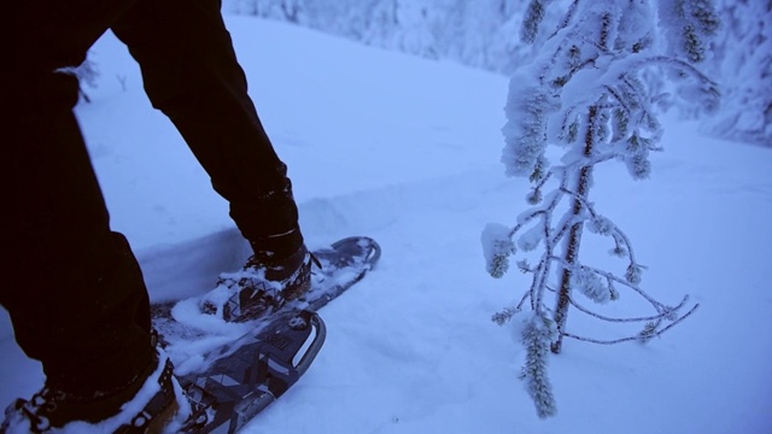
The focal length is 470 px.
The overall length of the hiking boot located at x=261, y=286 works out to 11.0 inches.
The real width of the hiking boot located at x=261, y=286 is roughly 5.1 inches.
